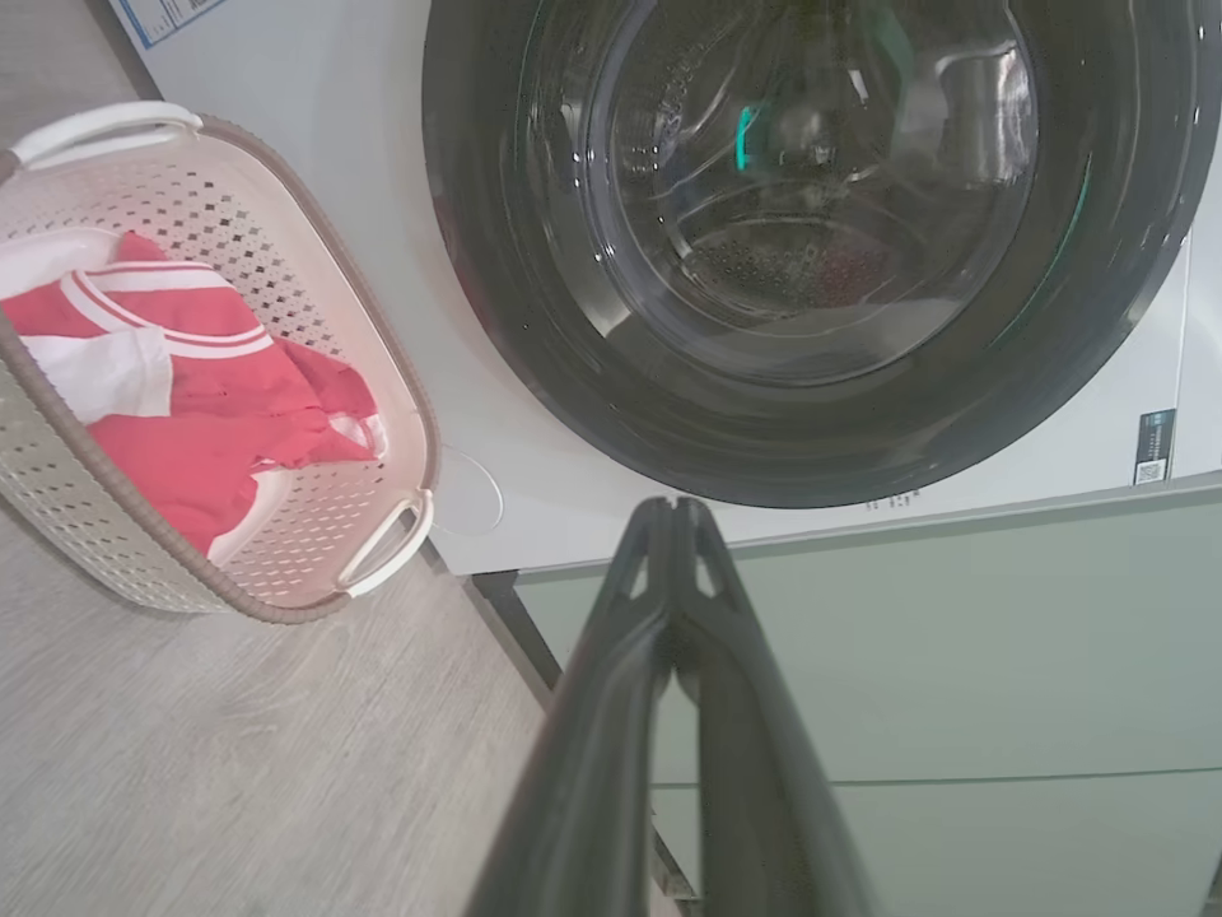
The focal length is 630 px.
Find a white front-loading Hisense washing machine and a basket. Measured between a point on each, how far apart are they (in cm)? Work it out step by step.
White front-loading Hisense washing machine: at (847, 265), depth ≈ 49.5 cm
Basket: at (185, 182), depth ≈ 42.9 cm
Gap in the image plane ≈ 48.5 cm
Depth gap = 49.5 - 42.9 = 6.6 cm
Straight-line distance = sqrt(gap in the image plane^2 + depth gap^2) = sqrt(48.5^2 + 6.6^2) = 48.9 cm
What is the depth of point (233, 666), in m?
0.51
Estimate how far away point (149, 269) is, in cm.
42.9
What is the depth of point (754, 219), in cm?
49.9
